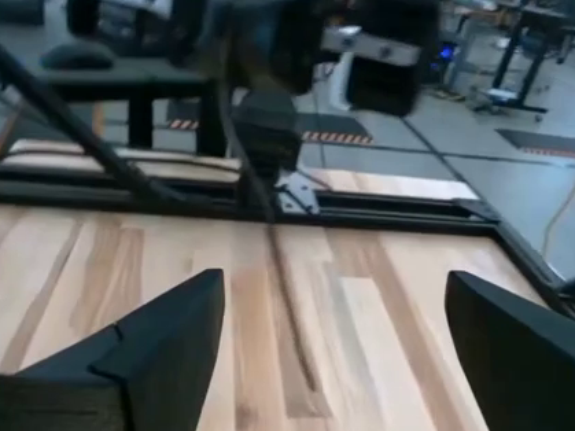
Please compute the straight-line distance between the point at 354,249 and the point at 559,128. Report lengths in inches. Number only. 171.3
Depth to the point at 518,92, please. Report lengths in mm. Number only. 4308
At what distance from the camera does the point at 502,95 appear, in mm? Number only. 4276
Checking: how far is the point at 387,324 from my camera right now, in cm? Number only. 48.4
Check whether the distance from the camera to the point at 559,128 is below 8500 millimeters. Yes
